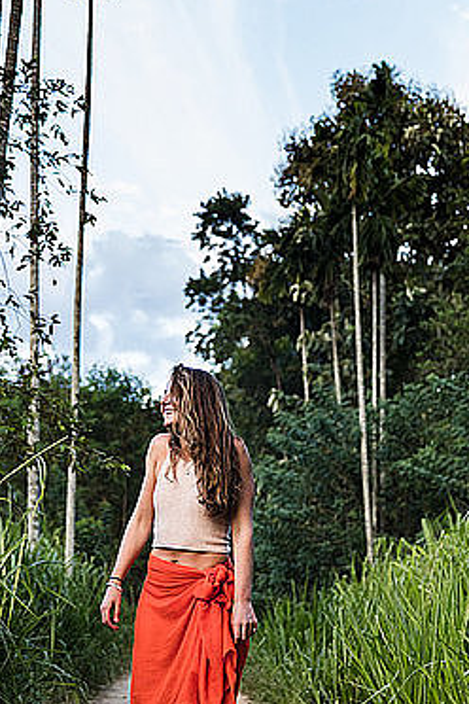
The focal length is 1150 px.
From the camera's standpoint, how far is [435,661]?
3938 mm

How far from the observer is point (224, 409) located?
4145 millimetres

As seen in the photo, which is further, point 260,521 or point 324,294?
point 324,294

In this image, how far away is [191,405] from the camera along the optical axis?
4082 mm

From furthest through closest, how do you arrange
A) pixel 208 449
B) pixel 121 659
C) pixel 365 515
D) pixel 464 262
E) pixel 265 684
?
1. pixel 464 262
2. pixel 365 515
3. pixel 121 659
4. pixel 265 684
5. pixel 208 449

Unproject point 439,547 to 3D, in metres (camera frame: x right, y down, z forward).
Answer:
(1.03, 0.98, 5.78)

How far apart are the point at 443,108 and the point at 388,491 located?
13.1 metres

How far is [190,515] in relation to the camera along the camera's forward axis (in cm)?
401

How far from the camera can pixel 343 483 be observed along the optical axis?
27463 mm

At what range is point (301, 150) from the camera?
35478 mm

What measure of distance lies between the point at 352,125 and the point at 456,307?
6317mm

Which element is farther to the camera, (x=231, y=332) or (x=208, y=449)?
(x=231, y=332)

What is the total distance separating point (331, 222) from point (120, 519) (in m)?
14.7

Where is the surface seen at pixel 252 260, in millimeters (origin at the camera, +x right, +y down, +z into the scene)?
(645, -3318, 41578)

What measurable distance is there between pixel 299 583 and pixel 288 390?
44.5ft

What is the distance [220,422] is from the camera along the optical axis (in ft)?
13.4

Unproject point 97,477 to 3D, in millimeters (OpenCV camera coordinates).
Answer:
(-4531, 4159, 37666)

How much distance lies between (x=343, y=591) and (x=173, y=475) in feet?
12.6

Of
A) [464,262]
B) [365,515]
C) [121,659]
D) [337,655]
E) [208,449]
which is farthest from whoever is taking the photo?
[464,262]

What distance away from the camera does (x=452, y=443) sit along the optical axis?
25.0 m

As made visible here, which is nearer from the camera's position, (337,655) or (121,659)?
(337,655)

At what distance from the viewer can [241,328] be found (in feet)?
129

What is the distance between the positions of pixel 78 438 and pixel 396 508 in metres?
20.3
